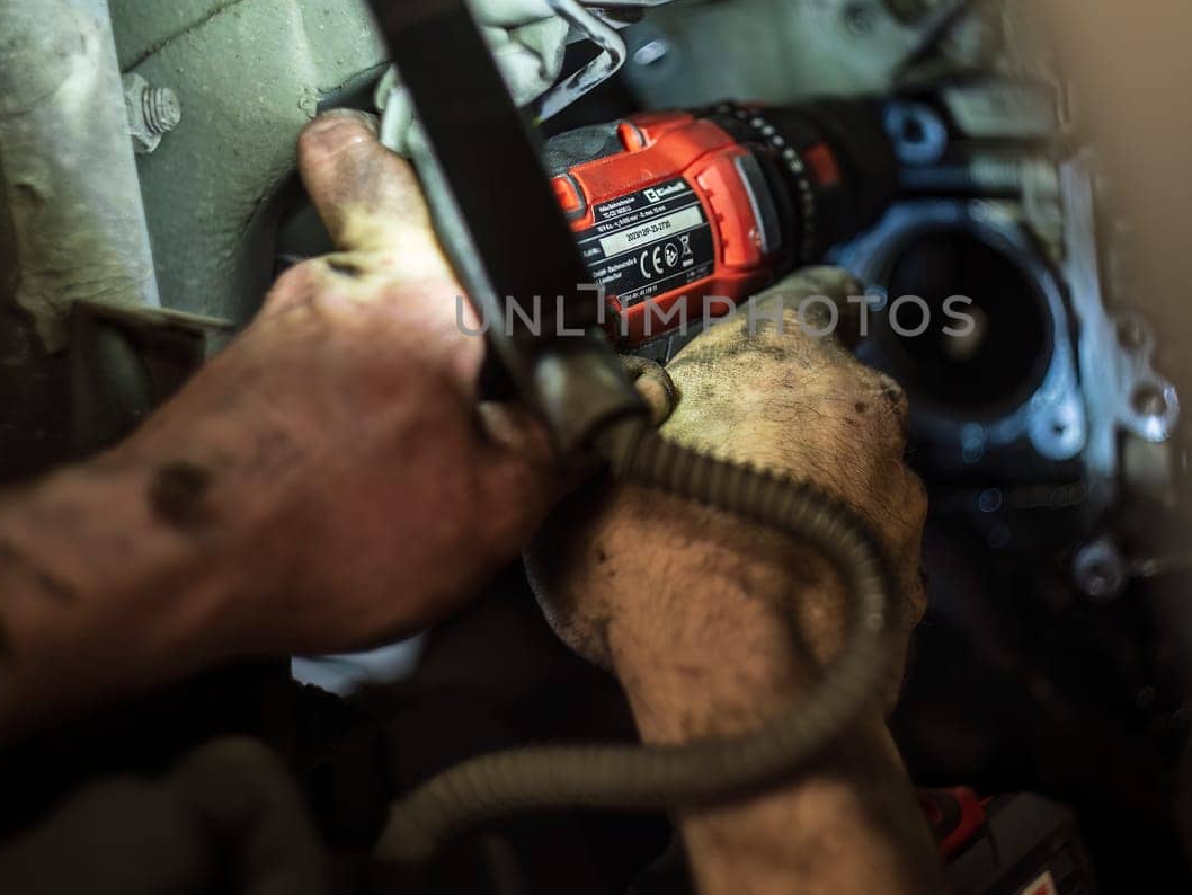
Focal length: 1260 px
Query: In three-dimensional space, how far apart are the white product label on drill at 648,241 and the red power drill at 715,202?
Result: 0.045 m
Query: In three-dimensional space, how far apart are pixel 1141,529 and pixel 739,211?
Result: 0.257 m
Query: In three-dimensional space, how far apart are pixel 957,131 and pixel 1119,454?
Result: 0.178 m
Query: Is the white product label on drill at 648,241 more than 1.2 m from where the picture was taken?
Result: nope
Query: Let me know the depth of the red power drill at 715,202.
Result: 0.544 m
